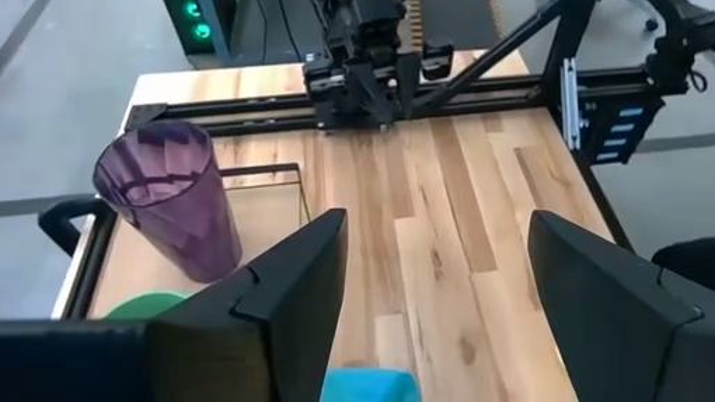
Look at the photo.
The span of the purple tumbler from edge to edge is 85 mm.
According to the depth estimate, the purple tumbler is 390 mm from the camera.
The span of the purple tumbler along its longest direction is 147 mm.
